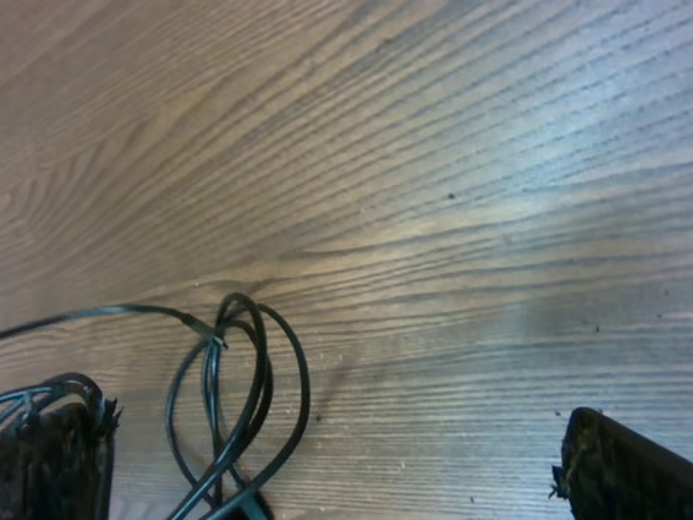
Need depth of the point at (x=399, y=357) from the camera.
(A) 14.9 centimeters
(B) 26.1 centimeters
B
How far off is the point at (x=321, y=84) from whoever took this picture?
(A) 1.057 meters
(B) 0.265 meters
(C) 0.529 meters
B
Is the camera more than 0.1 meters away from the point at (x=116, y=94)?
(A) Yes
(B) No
A
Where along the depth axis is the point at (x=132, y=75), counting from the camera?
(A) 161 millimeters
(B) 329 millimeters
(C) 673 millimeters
B
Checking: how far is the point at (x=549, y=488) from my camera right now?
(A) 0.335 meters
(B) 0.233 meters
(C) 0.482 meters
B
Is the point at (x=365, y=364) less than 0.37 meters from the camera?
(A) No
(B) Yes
B
